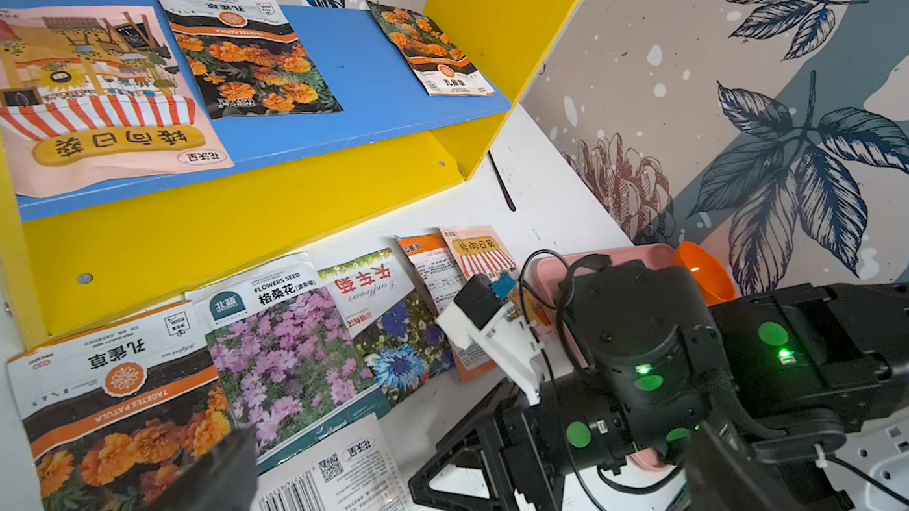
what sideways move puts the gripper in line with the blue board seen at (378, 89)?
9.9 cm left
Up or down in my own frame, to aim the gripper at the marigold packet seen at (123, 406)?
down
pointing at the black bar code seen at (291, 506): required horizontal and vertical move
13.0 cm left, then 24.3 cm down
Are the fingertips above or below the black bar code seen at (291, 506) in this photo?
above
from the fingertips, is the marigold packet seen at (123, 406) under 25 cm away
no
